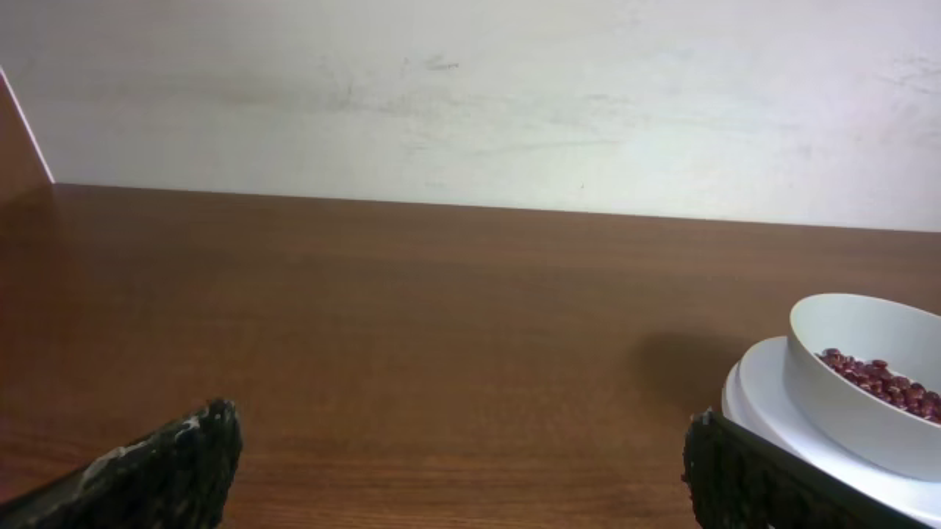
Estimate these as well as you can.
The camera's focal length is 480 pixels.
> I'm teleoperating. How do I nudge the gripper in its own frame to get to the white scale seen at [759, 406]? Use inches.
Move 6.9 inches right, 5.1 inches down and 5.9 inches forward.
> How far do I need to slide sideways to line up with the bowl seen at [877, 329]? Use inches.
My estimate is 10.5 inches right.
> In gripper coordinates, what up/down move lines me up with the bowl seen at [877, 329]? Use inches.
The gripper's vertical error to the bowl seen at [877, 329], expressed in its own frame, is 4.0 inches down.
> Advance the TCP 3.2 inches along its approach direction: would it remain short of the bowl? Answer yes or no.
Yes.
